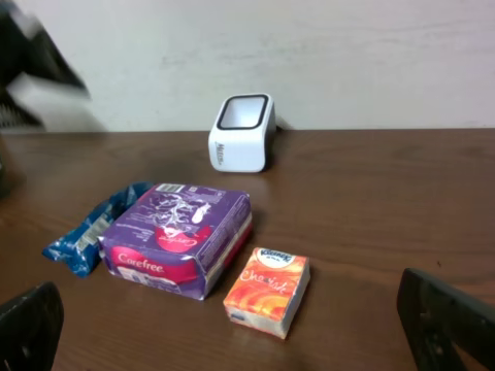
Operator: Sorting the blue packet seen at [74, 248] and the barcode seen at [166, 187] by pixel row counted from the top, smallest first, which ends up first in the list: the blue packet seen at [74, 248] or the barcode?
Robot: the barcode
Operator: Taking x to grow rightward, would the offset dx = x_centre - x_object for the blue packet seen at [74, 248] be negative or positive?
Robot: positive
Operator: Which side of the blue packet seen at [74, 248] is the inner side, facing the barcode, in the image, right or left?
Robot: right
